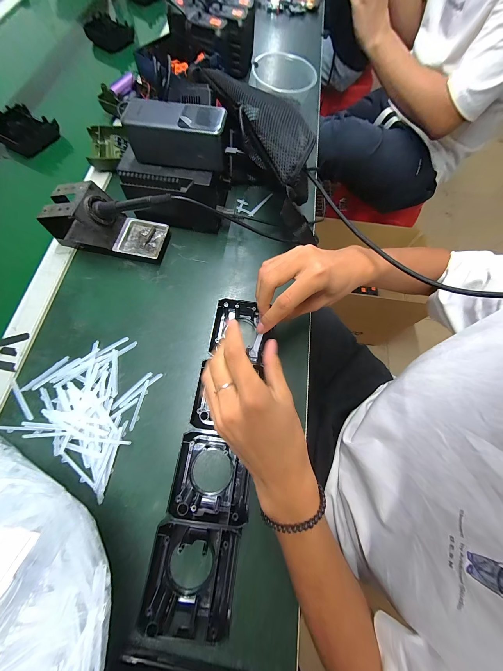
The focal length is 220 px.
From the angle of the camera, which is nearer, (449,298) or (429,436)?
(429,436)

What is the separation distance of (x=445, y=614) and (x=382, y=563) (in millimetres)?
85

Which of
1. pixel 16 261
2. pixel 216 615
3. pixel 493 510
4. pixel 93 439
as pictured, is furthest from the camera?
pixel 16 261

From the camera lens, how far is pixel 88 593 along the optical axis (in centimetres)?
18.6

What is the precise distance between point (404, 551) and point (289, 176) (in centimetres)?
48.6

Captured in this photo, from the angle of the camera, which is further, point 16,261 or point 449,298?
point 16,261

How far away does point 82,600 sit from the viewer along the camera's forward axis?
0.182 metres

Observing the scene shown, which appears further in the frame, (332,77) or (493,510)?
(332,77)

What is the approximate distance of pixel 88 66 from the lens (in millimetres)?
592

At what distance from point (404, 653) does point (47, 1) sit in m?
1.750

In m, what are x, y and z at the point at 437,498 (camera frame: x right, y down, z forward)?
(0.213, 0.187, 0.257)

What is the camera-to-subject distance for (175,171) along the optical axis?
0.322 m

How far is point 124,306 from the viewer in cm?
34.6

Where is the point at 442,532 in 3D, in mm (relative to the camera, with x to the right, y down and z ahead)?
(200, 206, 235)

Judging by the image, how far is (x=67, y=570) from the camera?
19.3cm

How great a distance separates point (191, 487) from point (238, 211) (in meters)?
0.440

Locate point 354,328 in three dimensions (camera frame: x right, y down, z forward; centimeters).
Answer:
(46.0, -3.0, 100.1)

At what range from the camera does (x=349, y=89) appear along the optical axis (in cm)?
110.0

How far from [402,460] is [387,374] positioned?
0.683ft

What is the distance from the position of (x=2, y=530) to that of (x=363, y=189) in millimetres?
982

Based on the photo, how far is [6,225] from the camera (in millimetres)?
447

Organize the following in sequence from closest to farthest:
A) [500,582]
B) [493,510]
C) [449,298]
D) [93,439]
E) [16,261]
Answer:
[500,582], [493,510], [93,439], [449,298], [16,261]

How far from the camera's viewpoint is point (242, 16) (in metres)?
0.478
